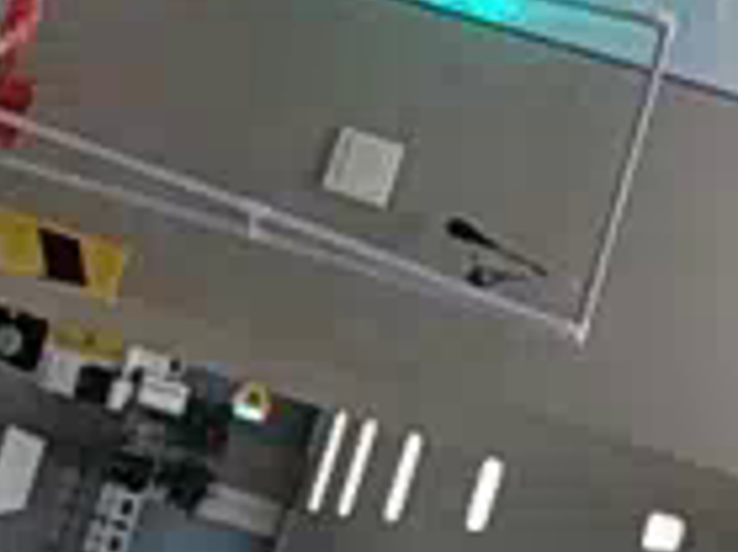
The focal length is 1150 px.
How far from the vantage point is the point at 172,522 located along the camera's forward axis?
15.361 meters

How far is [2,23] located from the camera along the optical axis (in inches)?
75.12

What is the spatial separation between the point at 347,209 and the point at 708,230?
0.651 m

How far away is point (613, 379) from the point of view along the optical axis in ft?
7.223

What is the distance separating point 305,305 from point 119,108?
509 millimetres

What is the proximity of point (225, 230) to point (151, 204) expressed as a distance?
5.44 inches

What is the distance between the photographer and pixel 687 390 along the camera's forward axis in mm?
2221

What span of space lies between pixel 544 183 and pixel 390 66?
35.7 cm

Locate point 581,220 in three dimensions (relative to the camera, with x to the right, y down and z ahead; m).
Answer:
(0.368, -0.095, 2.257)

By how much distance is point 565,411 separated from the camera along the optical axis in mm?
2173

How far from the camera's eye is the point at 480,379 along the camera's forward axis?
2.162 meters

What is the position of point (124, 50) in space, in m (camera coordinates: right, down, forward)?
(-0.465, -0.429, 2.188)

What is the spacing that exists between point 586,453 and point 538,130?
0.641 m

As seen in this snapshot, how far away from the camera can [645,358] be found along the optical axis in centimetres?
221.9

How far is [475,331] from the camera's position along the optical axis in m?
2.178

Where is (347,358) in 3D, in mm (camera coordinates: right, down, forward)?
(-46, 153, 2165)

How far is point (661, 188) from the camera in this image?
7.535ft
